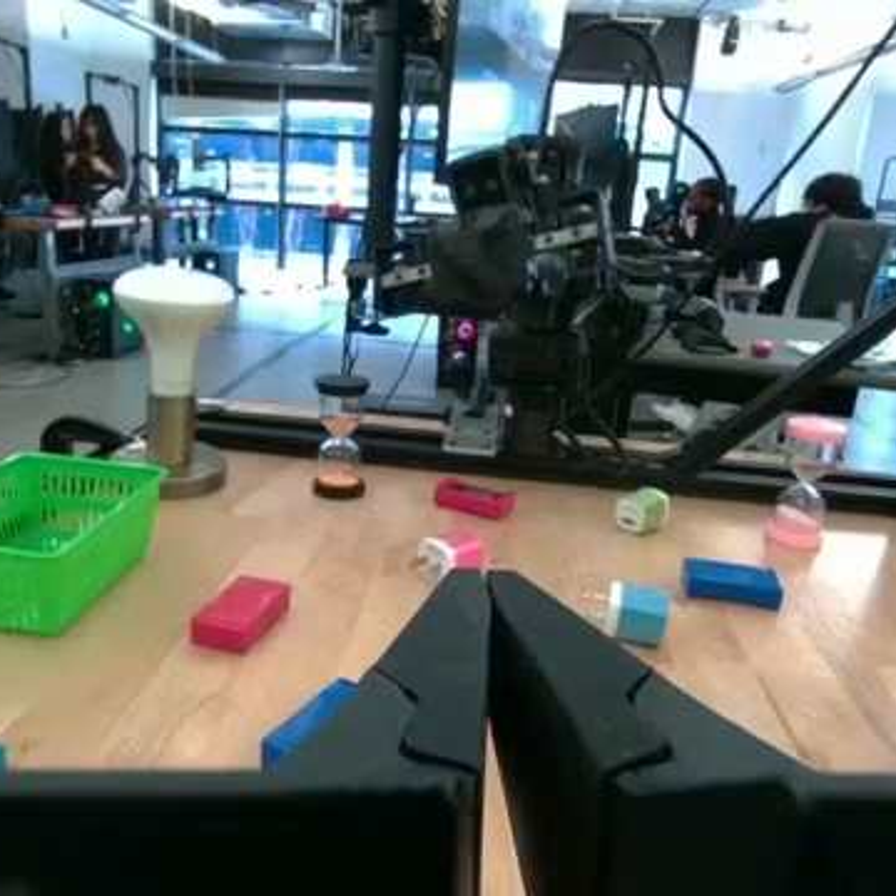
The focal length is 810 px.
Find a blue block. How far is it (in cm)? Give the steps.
Location: (715, 581)
Opposite edges: (684, 575), (782, 591)
Size in pixels = √((782 − 684)² + (591 − 575)²) = 99 px
Physical size ≈ 6.3 cm
Distance = focal length × physical size / size in pixels = 810 × 6.3 / 99 = 51.5 cm
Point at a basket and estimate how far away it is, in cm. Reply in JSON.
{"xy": [18, 568], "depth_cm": 42.1}
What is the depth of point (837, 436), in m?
0.615
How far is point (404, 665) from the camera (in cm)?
7.6
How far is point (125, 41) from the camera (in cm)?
434.9
